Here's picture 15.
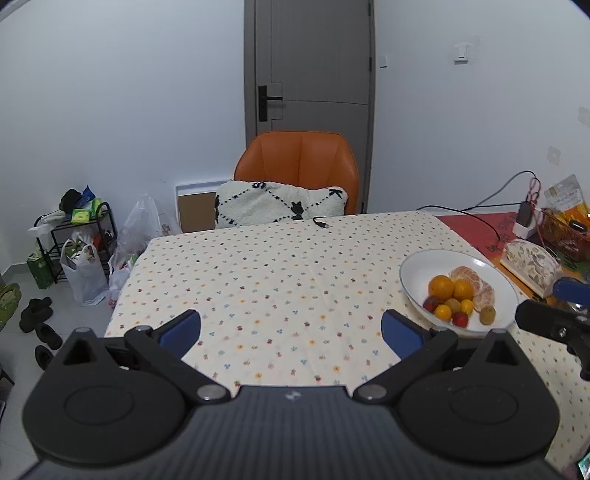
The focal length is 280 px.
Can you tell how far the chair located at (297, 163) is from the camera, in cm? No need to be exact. In this image, the depth of the chair located at (297, 163) is roughly 106 cm.
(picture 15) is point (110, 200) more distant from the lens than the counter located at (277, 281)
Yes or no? yes
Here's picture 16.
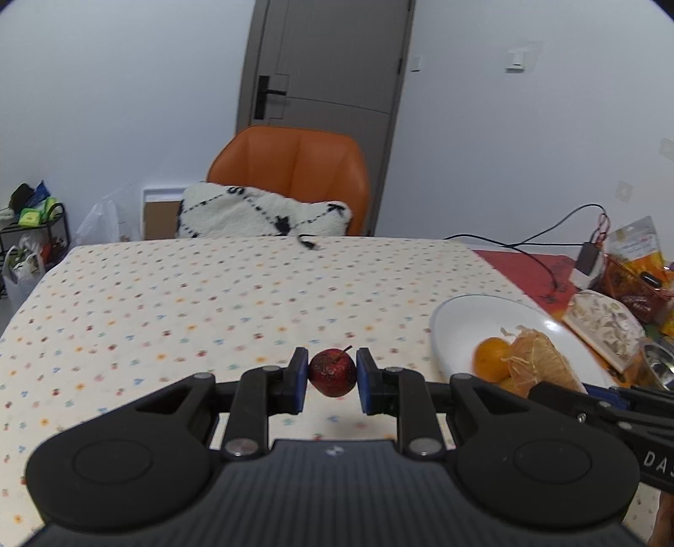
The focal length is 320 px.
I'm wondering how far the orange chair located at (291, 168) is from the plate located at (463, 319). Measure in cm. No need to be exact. Measured in 3D, the distance from the plate located at (463, 319) to the orange chair located at (291, 168) is 75 cm.
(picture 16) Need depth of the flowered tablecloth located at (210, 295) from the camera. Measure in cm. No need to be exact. The depth of the flowered tablecloth located at (210, 295) is 33 cm.
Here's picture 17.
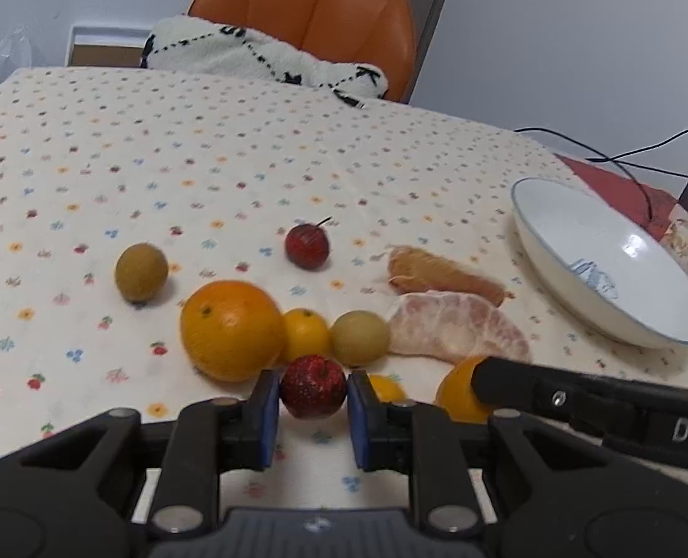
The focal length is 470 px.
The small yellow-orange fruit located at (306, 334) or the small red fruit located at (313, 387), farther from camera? In this photo, of the small yellow-orange fruit located at (306, 334) and the small red fruit located at (313, 387), the more distant one is the small yellow-orange fruit.
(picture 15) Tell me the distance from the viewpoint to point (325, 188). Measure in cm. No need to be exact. From where the picture was taken, point (325, 188) is about 98 cm away.
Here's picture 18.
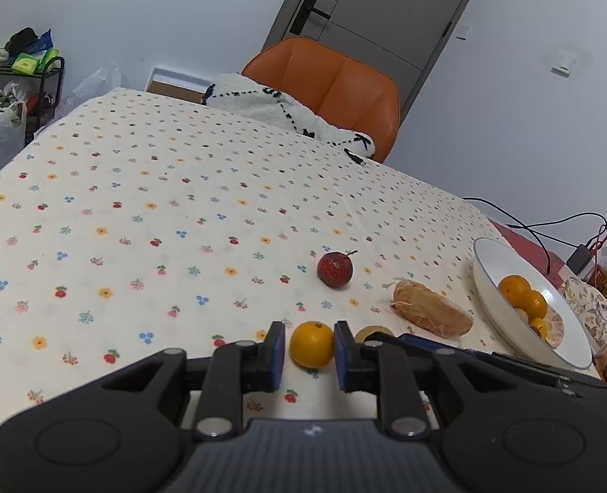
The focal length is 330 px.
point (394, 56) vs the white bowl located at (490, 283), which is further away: For point (394, 56) versus the white bowl located at (490, 283), the deeper object is point (394, 56).
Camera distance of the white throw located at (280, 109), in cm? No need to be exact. From the lens, the white throw located at (280, 109) is about 81 cm away.
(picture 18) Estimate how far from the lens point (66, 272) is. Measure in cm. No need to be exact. The distance from the camera to point (66, 272) comes out to 15 cm.
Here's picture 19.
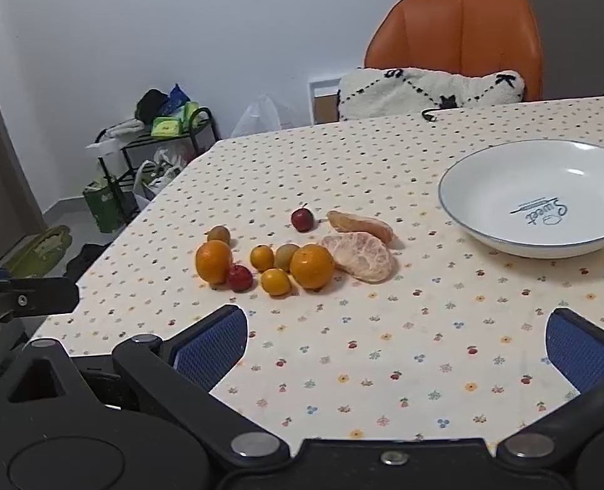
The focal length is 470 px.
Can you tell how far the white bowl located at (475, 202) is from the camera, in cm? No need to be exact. The white bowl located at (475, 202) has a depth from the camera of 45 cm.
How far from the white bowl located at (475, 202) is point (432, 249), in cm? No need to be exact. As the crow flies, point (432, 249) to the white bowl located at (475, 202) is 8 cm.
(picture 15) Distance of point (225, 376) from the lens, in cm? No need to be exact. Point (225, 376) is at a depth of 28 cm.
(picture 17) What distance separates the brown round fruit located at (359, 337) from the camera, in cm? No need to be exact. The camera is separated from the brown round fruit located at (359, 337) by 21 cm.
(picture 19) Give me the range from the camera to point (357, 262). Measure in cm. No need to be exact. From the lens, point (357, 262) is about 42 cm away.
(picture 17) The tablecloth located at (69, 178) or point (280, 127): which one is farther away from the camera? Out of the tablecloth located at (69, 178) and point (280, 127), the one further from the camera is point (280, 127).
